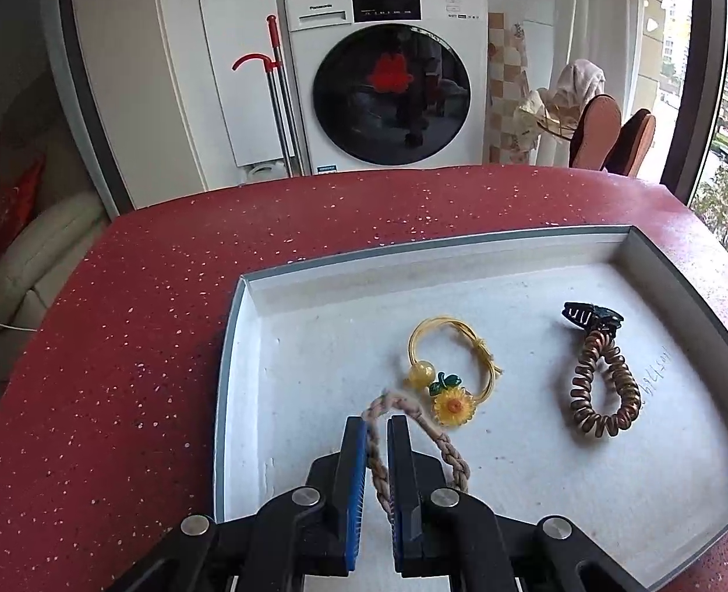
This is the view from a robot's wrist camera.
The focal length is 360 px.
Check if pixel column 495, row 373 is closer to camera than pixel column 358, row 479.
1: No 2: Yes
1
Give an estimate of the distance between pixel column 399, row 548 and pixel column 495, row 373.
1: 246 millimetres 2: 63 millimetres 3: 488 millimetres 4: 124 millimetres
4
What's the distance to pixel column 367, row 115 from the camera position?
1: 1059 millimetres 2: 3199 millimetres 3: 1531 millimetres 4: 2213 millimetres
1
